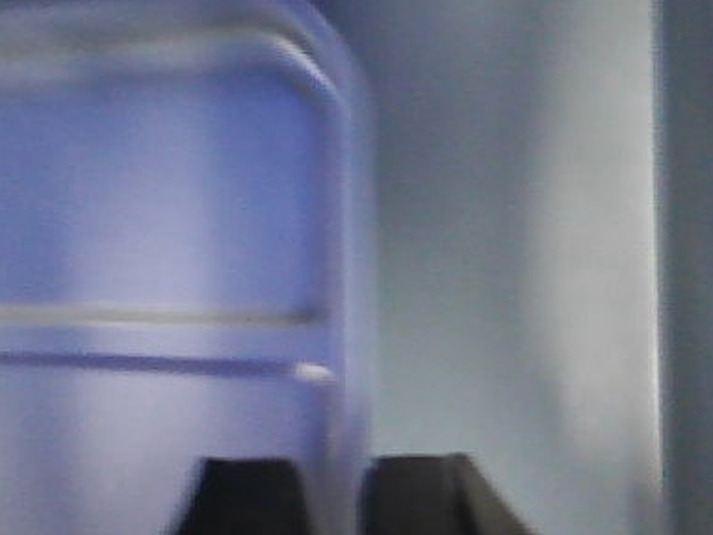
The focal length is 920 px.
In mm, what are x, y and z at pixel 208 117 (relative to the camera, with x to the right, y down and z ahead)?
(-25, -25, 153)

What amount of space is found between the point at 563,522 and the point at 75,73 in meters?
0.113

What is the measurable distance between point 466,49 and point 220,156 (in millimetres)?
46

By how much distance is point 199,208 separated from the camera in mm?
153

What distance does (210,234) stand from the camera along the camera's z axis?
152 mm

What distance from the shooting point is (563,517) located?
0.501ft

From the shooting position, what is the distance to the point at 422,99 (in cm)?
15.9

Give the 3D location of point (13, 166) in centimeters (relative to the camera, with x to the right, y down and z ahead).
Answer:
(-6.0, -1.8, 15.9)

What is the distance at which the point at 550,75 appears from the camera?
15.6 cm

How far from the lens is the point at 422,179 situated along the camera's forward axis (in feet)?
0.518

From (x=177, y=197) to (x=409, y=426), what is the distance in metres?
0.055

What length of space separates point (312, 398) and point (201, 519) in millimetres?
57

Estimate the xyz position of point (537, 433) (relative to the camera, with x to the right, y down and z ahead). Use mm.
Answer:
(30, 28, 153)

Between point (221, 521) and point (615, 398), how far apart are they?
0.082m

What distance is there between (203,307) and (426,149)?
47mm

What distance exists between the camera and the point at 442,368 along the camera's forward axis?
156mm

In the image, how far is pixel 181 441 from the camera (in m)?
0.153

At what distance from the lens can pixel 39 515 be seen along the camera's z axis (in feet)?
0.516
